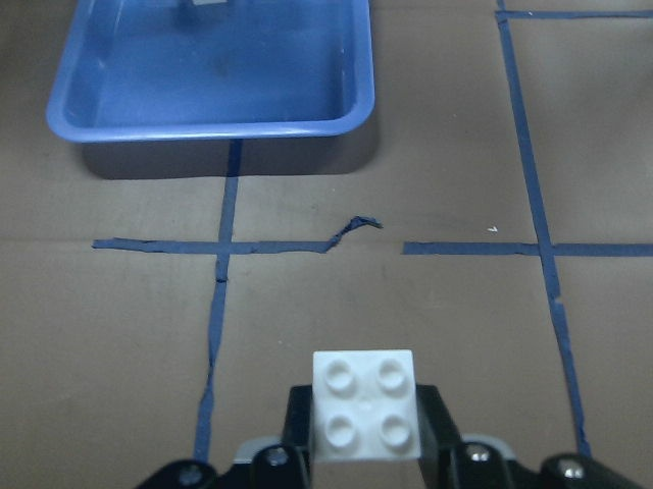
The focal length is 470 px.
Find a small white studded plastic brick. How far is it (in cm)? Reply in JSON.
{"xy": [363, 389], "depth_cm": 14.9}
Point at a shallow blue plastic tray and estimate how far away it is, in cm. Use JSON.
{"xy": [153, 68], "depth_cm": 43.6}
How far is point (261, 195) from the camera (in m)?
0.376
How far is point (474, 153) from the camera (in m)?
0.386
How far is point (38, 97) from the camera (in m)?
0.427
